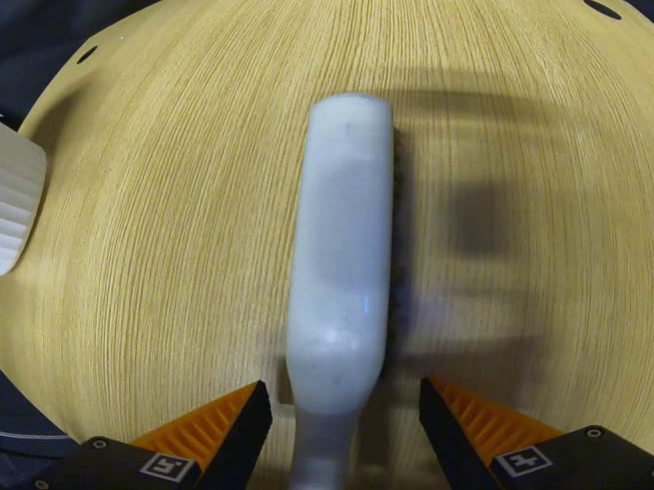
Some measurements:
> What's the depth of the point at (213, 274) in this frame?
approximately 0.163 meters
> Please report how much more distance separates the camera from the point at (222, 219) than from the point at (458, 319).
approximately 0.037 meters
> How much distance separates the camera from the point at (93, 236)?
approximately 0.191 meters
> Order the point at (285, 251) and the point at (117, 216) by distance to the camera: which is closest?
the point at (285, 251)
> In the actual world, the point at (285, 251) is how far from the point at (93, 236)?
approximately 0.149 meters
